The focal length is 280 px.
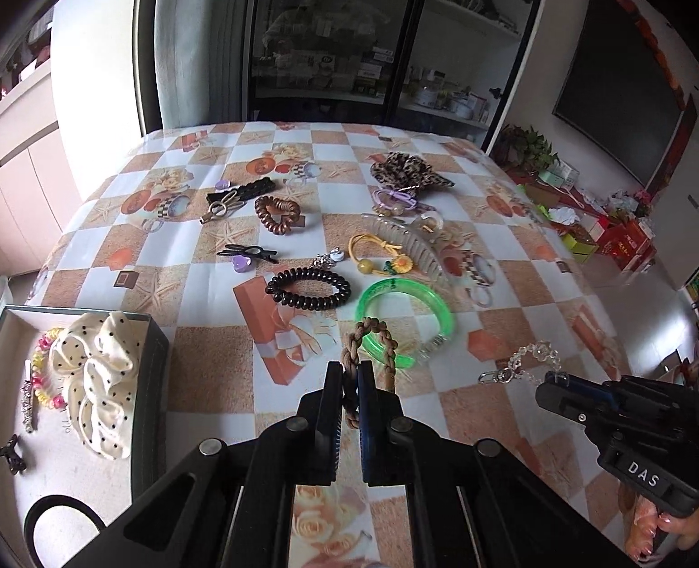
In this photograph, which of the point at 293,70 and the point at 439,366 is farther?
the point at 293,70

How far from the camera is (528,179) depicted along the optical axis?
1.189 m

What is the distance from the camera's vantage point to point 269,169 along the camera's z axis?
34.4 cm

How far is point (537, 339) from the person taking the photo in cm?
22.9

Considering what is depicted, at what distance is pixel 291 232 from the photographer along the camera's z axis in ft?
0.883

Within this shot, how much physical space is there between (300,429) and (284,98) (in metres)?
0.971

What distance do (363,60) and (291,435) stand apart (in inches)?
40.54

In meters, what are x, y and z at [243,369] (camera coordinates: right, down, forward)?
(-0.073, 0.058, 0.176)

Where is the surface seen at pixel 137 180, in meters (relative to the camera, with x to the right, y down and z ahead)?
(-0.304, -0.154, 0.297)

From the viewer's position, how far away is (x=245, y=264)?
22.7 cm

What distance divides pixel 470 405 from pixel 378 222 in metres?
0.182

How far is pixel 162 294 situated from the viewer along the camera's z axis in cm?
20.1

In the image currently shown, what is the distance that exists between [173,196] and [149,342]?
0.221 meters

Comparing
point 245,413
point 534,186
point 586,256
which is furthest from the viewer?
point 586,256

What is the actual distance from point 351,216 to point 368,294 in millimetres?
113

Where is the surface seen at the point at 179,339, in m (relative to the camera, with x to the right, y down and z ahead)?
(-0.129, 0.040, 0.180)

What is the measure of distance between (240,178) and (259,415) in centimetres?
28.9

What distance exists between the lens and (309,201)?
1.006ft

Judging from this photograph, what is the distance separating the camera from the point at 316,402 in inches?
3.35

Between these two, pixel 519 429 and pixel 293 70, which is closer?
pixel 519 429

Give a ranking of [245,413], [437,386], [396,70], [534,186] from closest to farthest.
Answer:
1. [245,413]
2. [437,386]
3. [396,70]
4. [534,186]

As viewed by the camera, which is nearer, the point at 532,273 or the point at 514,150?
the point at 532,273

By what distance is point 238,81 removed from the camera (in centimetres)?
60.2
